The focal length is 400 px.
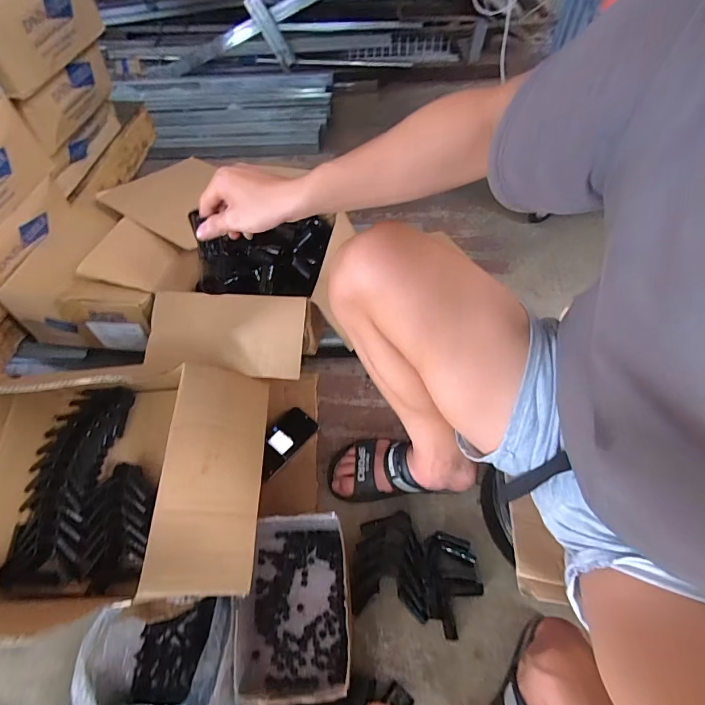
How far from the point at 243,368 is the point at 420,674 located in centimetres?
49.9

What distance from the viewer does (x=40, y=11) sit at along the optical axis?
703mm

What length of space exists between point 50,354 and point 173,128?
1062 mm

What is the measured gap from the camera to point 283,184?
0.43m

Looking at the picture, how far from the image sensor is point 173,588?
0.48m

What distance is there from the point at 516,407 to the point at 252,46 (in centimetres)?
194.1

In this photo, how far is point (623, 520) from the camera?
1.143ft

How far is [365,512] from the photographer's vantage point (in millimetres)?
673

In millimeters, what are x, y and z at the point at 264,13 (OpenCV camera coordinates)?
(-350, -1345, 1533)

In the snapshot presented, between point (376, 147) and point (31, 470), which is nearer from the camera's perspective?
point (376, 147)

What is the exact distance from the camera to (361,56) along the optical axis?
1.65m

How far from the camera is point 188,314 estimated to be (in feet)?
2.08

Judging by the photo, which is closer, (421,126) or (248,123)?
(421,126)

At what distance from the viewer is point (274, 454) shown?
2.384 feet

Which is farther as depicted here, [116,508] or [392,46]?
[392,46]

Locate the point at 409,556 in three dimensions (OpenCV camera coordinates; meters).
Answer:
(0.087, 0.315, 0.635)

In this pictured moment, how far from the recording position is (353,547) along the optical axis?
637mm

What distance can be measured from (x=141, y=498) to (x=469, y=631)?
51.3 cm

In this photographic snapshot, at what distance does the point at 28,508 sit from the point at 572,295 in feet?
3.70

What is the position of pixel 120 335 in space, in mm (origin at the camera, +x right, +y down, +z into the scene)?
(-436, -32, 725)

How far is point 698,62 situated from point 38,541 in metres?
0.84

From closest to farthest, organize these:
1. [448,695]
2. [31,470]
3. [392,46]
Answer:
[448,695] → [31,470] → [392,46]

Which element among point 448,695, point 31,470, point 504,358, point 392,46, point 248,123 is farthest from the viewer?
point 392,46
